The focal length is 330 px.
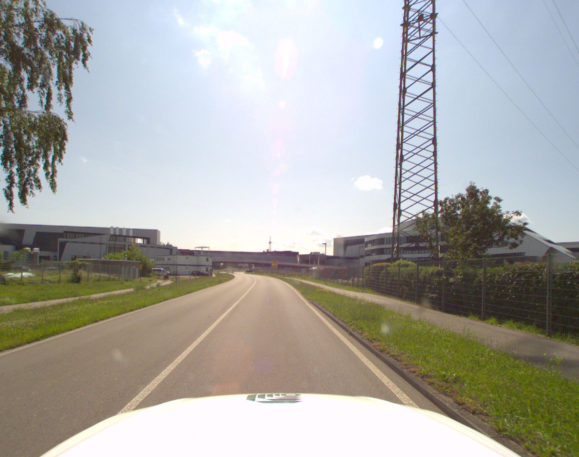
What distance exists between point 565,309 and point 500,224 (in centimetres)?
731

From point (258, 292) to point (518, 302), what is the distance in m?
15.4

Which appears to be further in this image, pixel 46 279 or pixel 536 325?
pixel 46 279

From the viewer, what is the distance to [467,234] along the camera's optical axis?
1554 cm

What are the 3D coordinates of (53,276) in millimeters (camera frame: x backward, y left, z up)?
(-34382, 25928, -5244)

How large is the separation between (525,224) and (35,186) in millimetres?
18538

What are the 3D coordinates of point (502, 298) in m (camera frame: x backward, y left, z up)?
(-10.57, -6.57, -2.19)

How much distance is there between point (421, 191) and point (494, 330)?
22743mm

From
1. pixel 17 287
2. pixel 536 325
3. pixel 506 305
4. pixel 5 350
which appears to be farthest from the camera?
pixel 17 287

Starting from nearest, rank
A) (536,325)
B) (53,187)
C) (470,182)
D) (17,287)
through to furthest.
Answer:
(536,325) < (53,187) < (470,182) < (17,287)

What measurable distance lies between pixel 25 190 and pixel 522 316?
49.5 ft

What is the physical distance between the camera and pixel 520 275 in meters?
10.1

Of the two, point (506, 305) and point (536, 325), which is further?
point (506, 305)

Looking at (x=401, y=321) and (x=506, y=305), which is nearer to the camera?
(x=401, y=321)

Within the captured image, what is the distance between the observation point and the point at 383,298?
1852cm

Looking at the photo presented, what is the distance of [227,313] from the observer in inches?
443

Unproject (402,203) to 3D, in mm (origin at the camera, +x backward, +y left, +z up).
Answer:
(-29382, -9464, 1969)

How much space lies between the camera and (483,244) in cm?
1492

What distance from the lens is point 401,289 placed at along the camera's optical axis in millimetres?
17687

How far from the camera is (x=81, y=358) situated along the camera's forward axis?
5.40 metres

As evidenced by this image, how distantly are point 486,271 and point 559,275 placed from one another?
9.29 feet

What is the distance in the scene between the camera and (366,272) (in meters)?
26.9

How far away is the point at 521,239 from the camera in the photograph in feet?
47.6
